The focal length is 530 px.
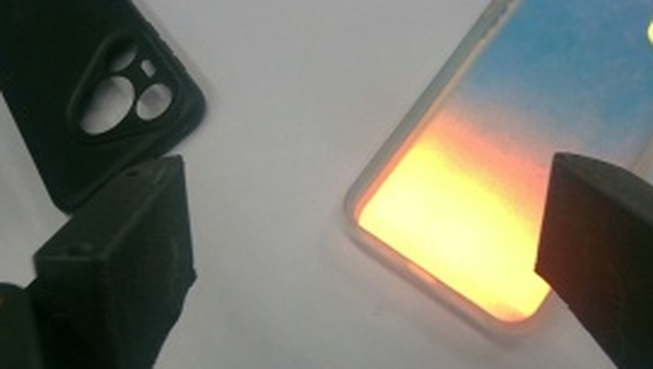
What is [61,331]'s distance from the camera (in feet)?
0.236

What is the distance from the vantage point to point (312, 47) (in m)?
0.223

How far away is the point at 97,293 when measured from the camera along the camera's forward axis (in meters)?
0.070

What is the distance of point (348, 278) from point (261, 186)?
5.1 cm

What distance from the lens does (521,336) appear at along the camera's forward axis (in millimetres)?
155

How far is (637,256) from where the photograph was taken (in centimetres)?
7.9

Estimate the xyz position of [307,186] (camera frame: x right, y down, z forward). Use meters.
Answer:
(-0.007, 0.001, 0.197)

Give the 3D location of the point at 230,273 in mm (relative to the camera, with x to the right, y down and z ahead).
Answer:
(-35, 33, 191)

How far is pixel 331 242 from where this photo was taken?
185 millimetres

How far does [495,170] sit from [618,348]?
0.333ft

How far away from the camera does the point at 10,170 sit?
9.72 inches

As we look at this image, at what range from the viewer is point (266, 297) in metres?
0.184

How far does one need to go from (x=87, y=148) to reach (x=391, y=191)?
0.429 feet

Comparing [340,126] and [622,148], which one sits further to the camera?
[340,126]

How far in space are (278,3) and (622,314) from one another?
0.655ft

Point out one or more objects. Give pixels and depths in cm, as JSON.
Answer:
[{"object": "black case", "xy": [63, 56], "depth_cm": 25.0}]

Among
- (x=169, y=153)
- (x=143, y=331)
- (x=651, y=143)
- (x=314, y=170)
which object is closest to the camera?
(x=143, y=331)

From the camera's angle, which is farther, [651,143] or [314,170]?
[314,170]
